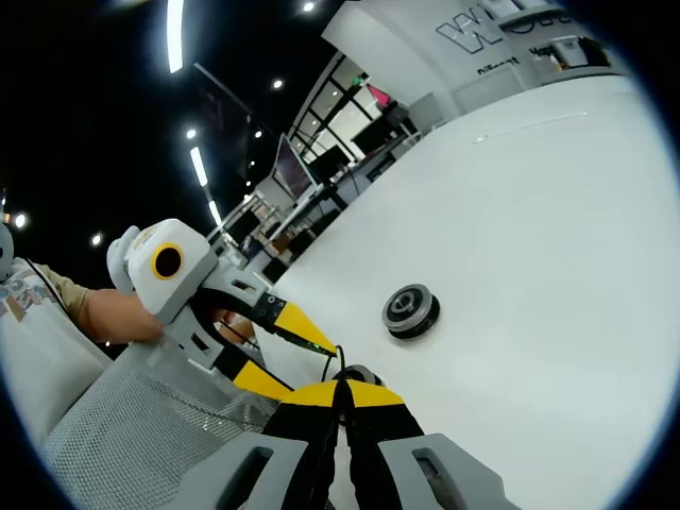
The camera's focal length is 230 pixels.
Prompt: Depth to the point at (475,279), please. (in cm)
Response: 15.0 cm

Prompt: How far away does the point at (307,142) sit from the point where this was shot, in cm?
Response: 380.7 cm

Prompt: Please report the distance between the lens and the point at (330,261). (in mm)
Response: 421 mm

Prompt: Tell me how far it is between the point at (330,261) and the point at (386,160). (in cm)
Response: 199.9 cm

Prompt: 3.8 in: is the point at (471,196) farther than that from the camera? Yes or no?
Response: yes

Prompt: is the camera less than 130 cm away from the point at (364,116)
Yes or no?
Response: no

